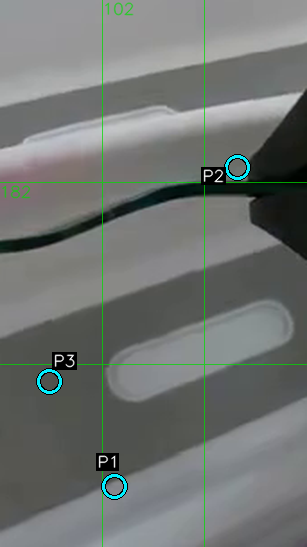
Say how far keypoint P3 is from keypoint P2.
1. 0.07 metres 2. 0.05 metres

1

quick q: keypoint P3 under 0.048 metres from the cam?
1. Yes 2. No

2

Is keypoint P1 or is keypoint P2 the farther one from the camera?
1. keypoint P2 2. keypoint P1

1

